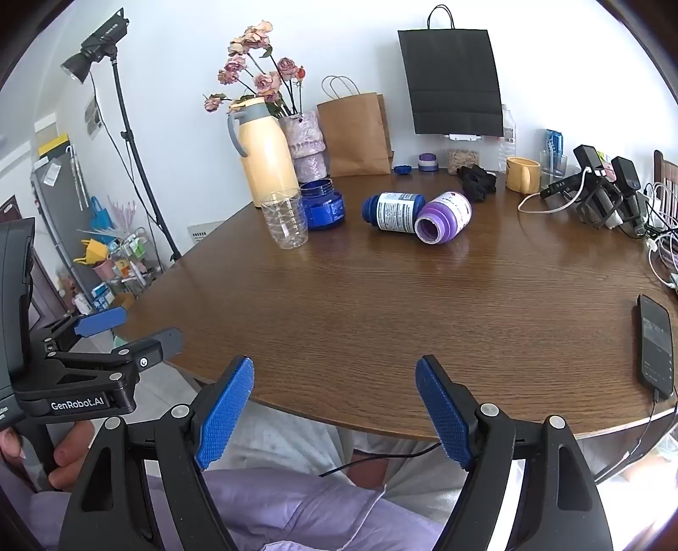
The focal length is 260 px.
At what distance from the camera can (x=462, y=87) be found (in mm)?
469

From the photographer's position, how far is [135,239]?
4.548ft

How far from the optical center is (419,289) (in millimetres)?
300

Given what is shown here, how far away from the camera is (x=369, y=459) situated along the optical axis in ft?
1.171

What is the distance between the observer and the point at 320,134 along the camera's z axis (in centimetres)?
74.0

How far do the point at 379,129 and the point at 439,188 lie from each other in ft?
0.917

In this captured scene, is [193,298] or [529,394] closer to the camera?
[529,394]

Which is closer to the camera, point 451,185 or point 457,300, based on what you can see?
point 457,300

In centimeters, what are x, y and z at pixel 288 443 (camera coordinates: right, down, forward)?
(-6.5, 21.8, 31.5)

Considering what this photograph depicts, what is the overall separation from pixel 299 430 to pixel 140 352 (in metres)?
0.289

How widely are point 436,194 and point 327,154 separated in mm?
442

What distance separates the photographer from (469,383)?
0.191 m

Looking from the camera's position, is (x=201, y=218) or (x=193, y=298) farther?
(x=201, y=218)

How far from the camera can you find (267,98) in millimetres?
582

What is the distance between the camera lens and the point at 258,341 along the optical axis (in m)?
0.284

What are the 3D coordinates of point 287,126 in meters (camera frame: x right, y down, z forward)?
(-0.146, -0.493, 0.687)

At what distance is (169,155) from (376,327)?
54.84 inches
